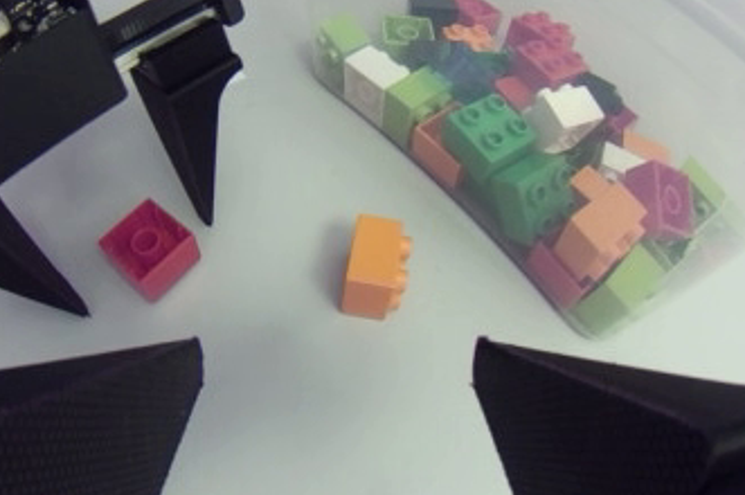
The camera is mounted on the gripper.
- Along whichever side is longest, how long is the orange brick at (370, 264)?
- Probably 4.2 cm.
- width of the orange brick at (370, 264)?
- Something like 2.3 cm.
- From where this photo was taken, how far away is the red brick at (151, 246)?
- The red brick at (151, 246) sits about 21.4 cm away.
